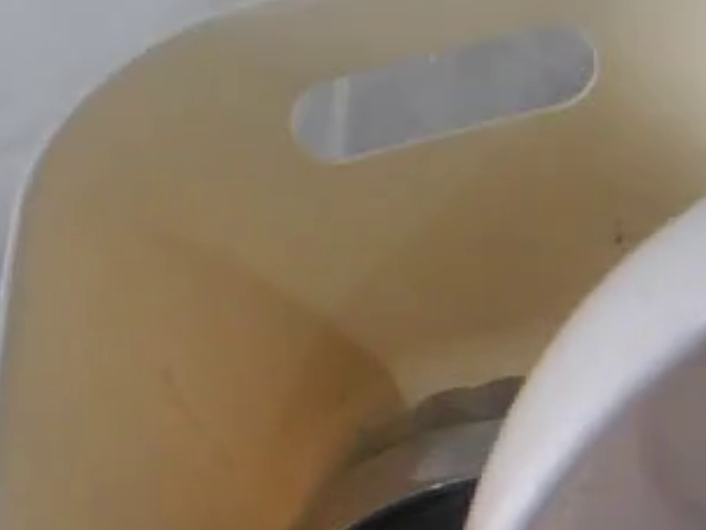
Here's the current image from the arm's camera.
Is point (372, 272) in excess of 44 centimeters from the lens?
no
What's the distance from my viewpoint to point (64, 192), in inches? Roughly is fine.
10
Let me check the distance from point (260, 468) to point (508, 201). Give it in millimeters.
101
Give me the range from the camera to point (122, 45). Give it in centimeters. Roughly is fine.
35
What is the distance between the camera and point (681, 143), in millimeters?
297
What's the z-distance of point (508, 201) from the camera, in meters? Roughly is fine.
0.32
